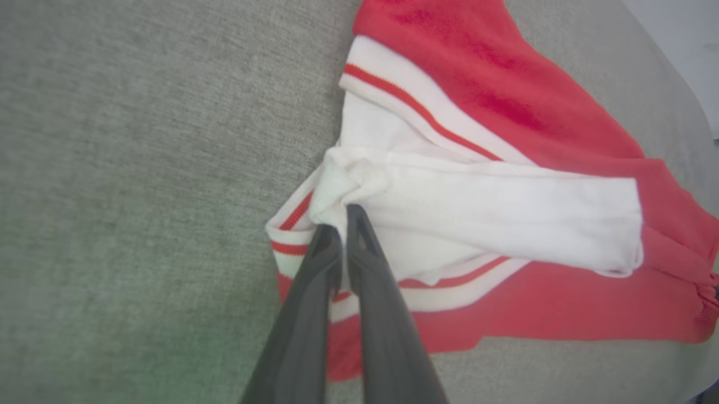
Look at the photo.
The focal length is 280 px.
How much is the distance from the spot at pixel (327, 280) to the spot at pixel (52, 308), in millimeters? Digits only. 80
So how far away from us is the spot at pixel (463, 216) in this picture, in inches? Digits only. 4.4
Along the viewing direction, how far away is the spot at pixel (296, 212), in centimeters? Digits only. 10.0
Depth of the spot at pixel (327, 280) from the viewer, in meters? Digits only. 0.073
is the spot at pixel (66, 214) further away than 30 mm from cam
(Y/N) Y
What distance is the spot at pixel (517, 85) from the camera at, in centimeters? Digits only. 14.5
